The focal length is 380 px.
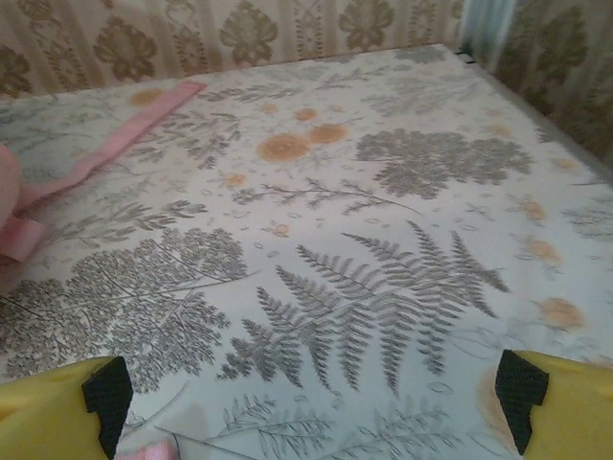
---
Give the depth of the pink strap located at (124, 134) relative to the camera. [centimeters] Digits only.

32.5

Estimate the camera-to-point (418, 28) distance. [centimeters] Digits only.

46.4

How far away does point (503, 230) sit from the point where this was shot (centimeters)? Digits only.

23.2

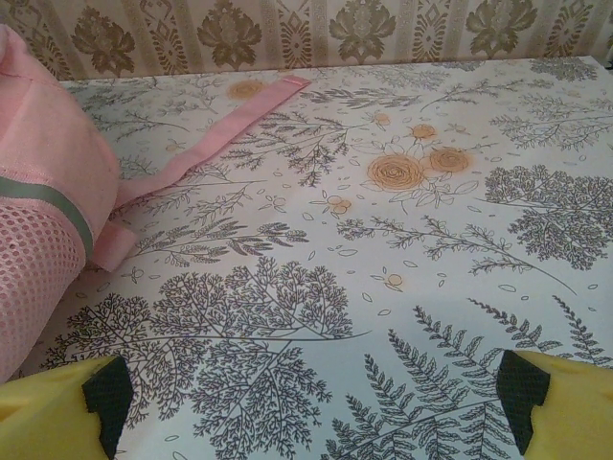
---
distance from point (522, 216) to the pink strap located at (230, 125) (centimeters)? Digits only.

22.7

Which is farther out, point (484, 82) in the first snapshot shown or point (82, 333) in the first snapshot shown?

point (484, 82) in the first snapshot shown

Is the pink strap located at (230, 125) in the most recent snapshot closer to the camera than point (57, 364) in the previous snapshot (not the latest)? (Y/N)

N

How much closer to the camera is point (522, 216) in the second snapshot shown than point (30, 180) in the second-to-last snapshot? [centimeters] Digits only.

6.5

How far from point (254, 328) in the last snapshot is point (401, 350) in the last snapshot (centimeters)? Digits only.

7.4

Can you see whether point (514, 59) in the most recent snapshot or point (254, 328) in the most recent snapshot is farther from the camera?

point (514, 59) in the most recent snapshot

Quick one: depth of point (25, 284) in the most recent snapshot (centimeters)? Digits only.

14.7

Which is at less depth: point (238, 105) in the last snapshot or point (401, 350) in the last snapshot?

point (401, 350) in the last snapshot

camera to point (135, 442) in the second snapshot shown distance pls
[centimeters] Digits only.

15.9

